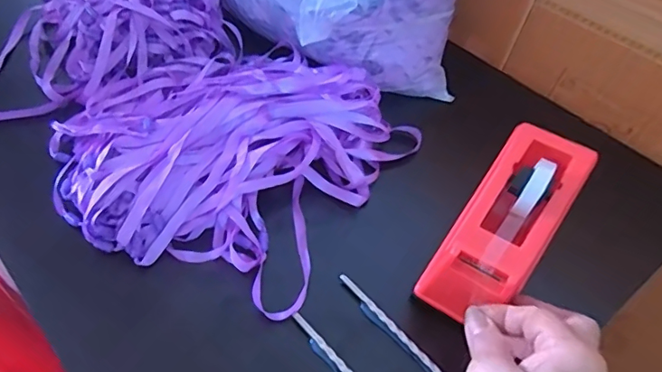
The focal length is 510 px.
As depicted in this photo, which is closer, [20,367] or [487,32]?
[487,32]

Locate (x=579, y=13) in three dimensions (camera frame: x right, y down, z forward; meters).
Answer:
(0.217, -0.154, 0.523)

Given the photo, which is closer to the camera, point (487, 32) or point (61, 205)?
point (61, 205)

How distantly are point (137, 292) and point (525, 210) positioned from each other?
289 mm

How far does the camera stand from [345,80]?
18.62 inches

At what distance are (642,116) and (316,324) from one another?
1.204ft

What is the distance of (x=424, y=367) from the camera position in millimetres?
359

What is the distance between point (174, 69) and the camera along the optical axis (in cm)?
50.1

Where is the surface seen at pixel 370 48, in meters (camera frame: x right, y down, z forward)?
(0.032, -0.128, 0.505)

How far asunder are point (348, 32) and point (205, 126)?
162 mm

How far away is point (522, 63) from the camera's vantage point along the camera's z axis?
58.9 centimetres

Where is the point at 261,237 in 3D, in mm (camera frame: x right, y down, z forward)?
(-58, 42, 407)

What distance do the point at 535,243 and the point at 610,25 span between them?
245 mm

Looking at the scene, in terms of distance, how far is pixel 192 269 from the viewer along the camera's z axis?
15.32 inches

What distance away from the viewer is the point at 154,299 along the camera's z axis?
0.38 m

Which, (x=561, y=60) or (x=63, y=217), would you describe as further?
(x=561, y=60)

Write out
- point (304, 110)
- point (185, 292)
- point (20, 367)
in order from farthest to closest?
point (20, 367)
point (304, 110)
point (185, 292)

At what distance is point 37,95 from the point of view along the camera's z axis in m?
0.53

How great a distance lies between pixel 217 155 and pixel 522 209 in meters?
0.23

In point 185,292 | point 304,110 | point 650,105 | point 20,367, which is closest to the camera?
point 185,292

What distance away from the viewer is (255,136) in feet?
1.42

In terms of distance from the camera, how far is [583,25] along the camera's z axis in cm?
52.7

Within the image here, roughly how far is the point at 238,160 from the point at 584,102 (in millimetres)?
356
